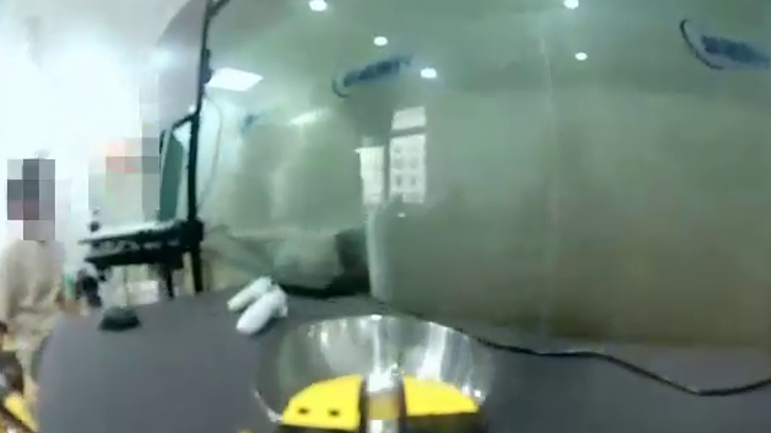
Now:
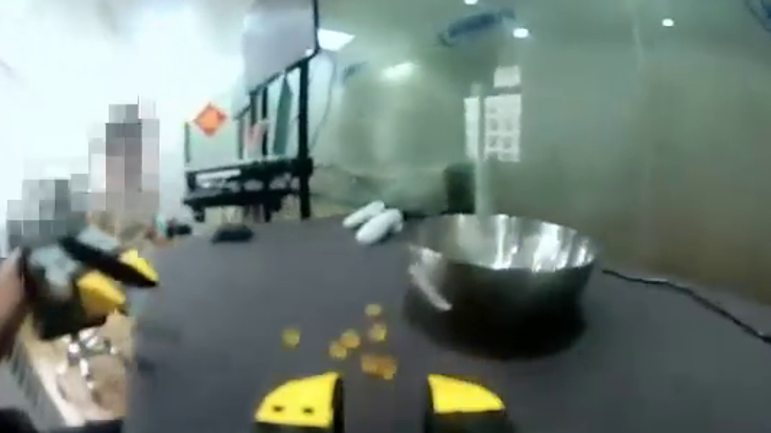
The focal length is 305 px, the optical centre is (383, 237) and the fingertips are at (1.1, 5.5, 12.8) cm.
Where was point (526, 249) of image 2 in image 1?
[408, 363]
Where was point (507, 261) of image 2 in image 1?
[387, 375]
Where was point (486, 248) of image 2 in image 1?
[361, 360]
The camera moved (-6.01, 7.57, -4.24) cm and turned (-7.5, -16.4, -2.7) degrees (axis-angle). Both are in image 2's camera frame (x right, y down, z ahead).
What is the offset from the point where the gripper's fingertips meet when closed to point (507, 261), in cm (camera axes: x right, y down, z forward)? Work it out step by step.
Match in image 1: (387, 375)
Lens distortion: too large to triangulate
Depth by eye ≈ 32.1 cm
Right of the camera ≈ 13.9 cm
Down from the camera ≈ 2.7 cm
Offset = (right, down, depth) - fingertips = (13.9, 2.7, 32.1) - (1.1, 5.5, 12.8) = (12.8, -2.8, 19.3) cm
Would the fingertips close on that exact spot? no
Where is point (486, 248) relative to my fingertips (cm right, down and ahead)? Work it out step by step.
Match in image 1: (361, 360)
Lens distortion: too large to triangulate
Depth by eye ≈ 34.0 cm
Right of the camera ≈ 11.9 cm
Down from the camera ≈ 1.3 cm
Offset = (right, down, depth) - fingertips = (11.9, 1.3, 34.0) - (1.1, 5.5, 12.8) = (10.8, -4.2, 21.2) cm
Would the fingertips close on that exact spot? no
